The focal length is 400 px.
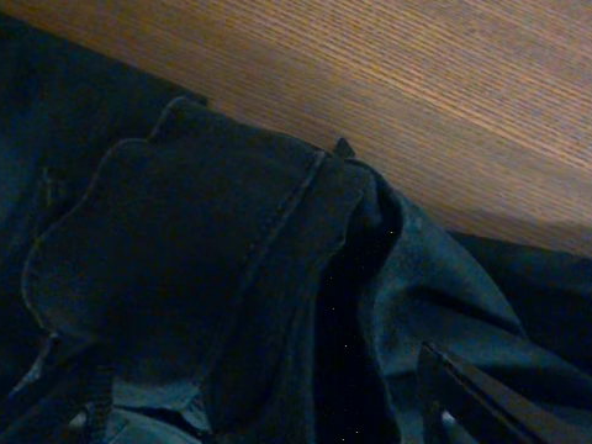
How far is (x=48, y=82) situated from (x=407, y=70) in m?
0.189

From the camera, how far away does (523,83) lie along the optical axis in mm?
213

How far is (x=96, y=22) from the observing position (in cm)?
20.7

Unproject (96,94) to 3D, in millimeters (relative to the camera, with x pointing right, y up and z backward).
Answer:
(-105, 67, -202)

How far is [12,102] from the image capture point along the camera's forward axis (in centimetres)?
20.0

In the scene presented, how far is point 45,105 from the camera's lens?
201 mm

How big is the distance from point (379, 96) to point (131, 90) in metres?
0.129

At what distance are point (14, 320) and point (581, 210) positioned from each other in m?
0.291

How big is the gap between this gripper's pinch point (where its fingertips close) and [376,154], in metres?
0.142

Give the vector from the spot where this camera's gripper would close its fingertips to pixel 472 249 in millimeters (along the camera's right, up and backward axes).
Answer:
(96, 20, -112)

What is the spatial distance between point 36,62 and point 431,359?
233 mm

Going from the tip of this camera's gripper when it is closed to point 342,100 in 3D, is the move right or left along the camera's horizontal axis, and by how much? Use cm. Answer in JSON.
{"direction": "right", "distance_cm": 3.1}

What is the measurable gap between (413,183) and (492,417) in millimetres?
153

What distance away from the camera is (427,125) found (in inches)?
8.28

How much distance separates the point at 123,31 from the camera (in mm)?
207

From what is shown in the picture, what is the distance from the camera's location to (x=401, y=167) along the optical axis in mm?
209

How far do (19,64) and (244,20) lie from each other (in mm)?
123

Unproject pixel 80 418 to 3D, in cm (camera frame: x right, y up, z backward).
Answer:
(-4.4, -4.0, -7.8)

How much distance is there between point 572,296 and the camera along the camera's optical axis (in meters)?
0.205

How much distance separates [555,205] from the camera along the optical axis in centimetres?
21.1

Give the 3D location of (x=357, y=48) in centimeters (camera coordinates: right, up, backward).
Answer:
(3.1, 9.0, -21.1)
